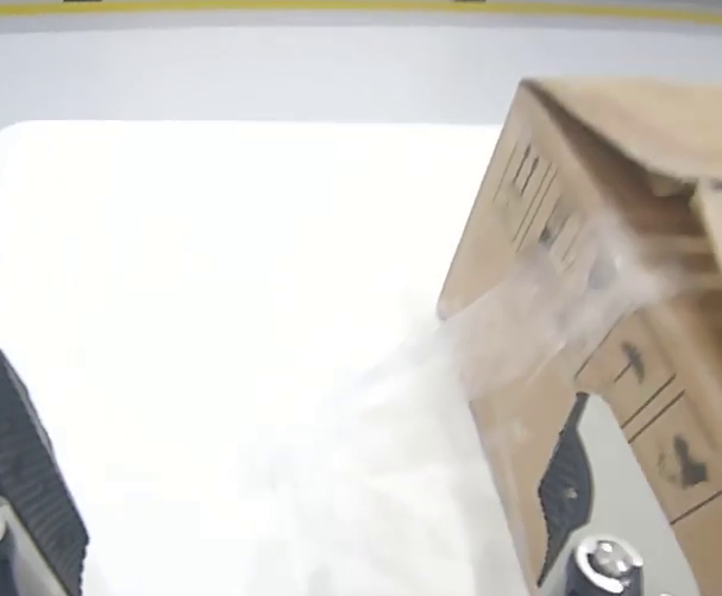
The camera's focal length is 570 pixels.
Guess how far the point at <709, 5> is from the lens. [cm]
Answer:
278.9
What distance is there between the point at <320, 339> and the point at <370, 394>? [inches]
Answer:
2.0
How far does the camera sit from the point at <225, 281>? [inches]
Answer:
15.6
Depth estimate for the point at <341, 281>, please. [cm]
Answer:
41.6
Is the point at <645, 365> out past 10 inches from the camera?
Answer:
no
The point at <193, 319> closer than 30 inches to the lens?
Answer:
yes
